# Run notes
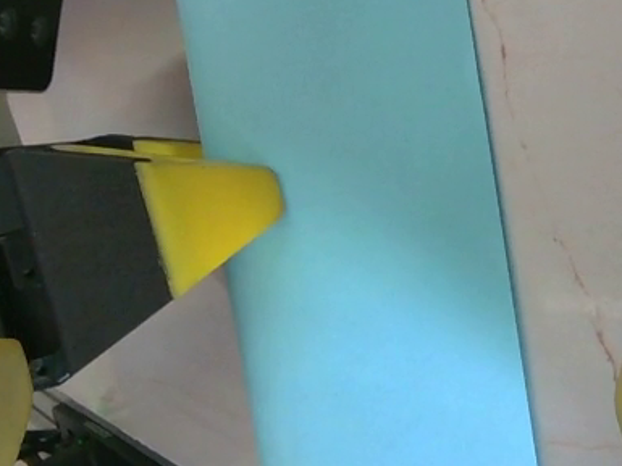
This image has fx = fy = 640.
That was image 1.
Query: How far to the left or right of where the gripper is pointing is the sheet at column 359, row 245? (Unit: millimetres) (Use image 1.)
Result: right by 11
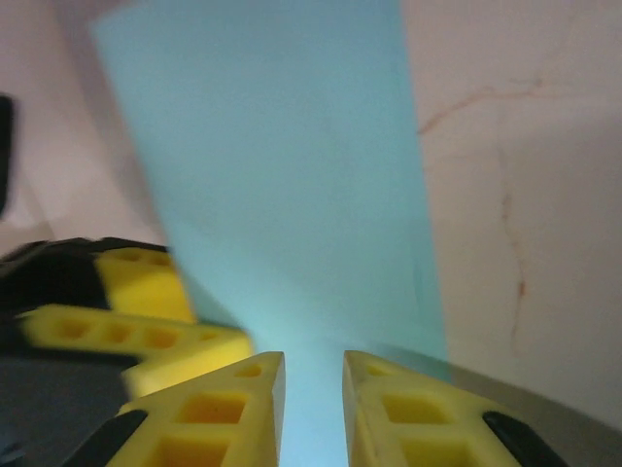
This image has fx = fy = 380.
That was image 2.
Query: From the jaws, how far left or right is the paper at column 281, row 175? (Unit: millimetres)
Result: left by 9
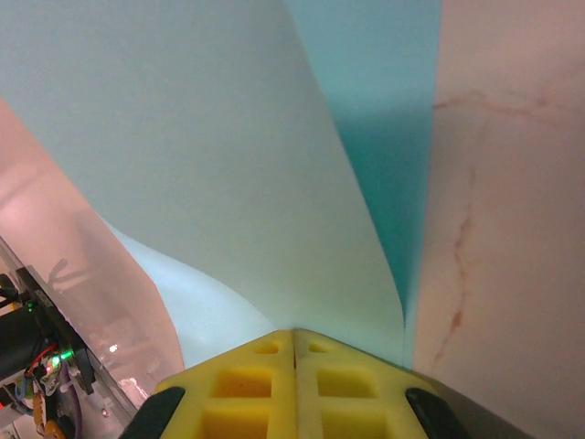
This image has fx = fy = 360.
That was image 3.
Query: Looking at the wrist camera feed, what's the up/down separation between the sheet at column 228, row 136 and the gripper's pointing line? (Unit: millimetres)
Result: up by 52
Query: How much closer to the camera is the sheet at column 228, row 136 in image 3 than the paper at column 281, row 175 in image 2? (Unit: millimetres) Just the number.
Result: 21
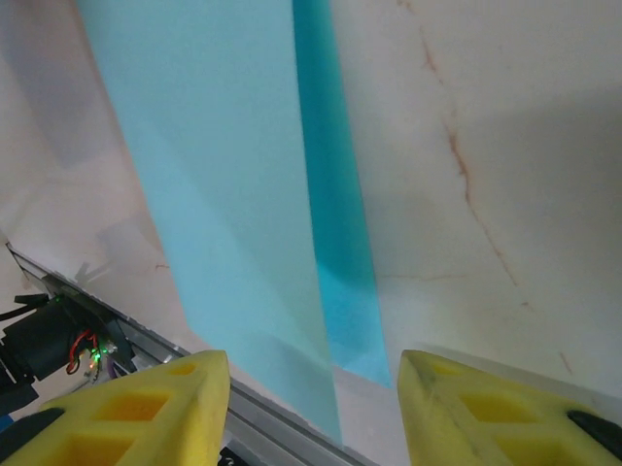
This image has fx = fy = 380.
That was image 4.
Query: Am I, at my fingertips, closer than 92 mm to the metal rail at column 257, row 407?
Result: no
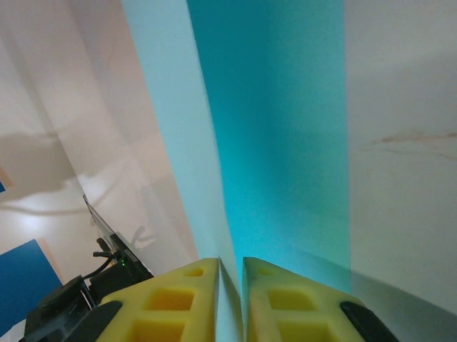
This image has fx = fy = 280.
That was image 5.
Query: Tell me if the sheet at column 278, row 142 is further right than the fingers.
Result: yes
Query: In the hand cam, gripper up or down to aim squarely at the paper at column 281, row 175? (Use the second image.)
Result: up
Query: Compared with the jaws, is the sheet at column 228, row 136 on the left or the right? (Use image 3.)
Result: left
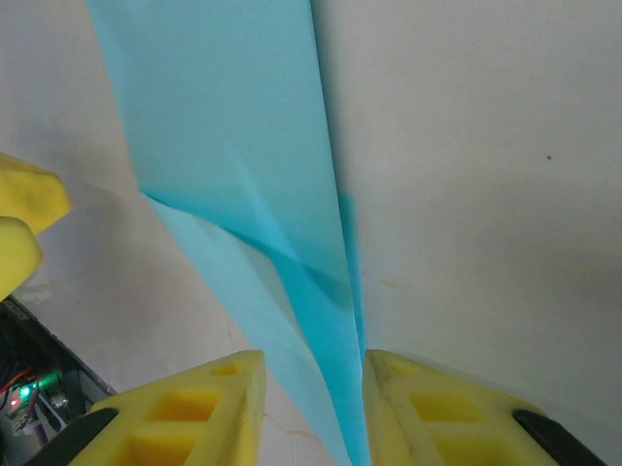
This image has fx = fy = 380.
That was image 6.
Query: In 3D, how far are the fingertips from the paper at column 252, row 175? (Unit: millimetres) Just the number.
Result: 57
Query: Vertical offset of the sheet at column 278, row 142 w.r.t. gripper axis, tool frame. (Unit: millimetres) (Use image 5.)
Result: up by 42
